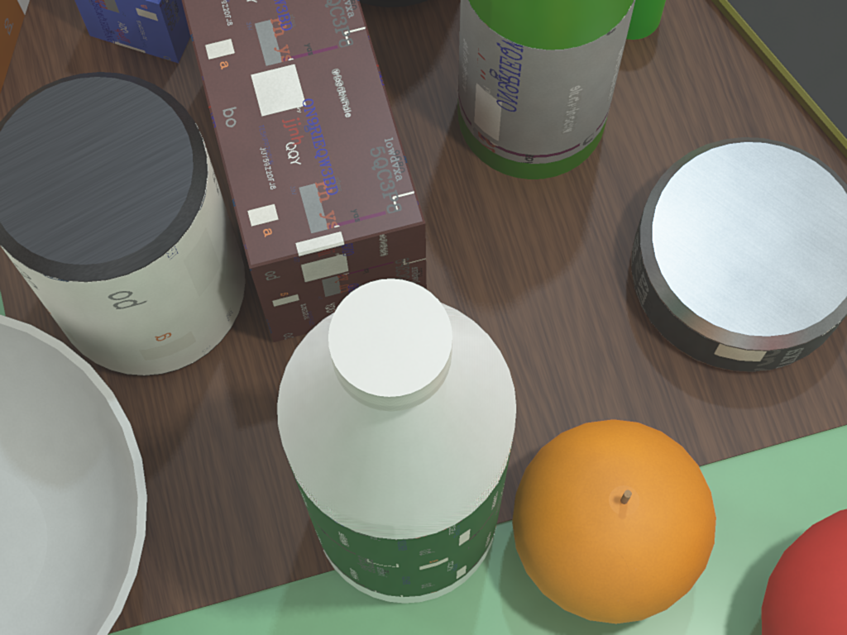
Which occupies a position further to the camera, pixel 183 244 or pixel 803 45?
pixel 803 45

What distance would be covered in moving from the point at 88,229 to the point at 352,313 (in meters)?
0.144

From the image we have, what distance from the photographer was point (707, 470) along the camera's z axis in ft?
1.849

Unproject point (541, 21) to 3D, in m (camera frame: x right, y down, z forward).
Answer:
(0.038, -0.096, 0.487)

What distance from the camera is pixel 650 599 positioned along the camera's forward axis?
0.499 metres

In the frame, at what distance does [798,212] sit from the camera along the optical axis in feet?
1.830

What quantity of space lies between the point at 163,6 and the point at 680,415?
9.92 inches

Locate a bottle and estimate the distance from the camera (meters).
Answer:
[399, 439], 0.388 meters

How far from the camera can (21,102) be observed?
1.622 ft

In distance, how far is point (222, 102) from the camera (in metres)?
0.524

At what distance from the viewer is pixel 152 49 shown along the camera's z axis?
2.017 ft

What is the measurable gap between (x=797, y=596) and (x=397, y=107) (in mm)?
252

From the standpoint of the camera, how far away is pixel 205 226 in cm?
49.6

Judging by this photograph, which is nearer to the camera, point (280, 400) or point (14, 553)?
point (280, 400)

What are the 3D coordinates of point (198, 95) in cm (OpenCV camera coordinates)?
(-9.1, -9.0, 61.5)

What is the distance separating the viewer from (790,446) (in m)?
0.566

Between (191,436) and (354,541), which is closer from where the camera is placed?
(354,541)

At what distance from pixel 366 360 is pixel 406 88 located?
10.75 inches

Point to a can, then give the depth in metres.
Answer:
(119, 222), 0.478 metres
